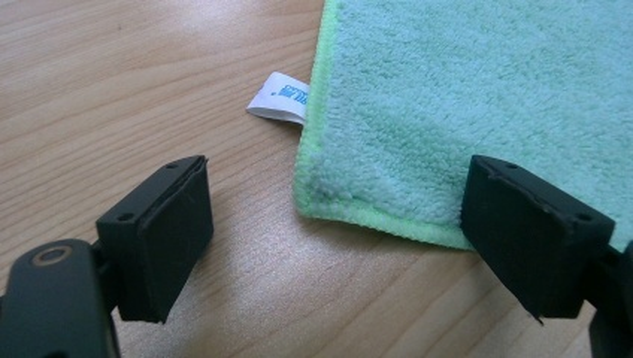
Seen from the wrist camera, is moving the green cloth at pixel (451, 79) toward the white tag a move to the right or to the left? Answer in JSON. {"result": "left"}
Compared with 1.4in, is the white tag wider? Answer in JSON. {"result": false}
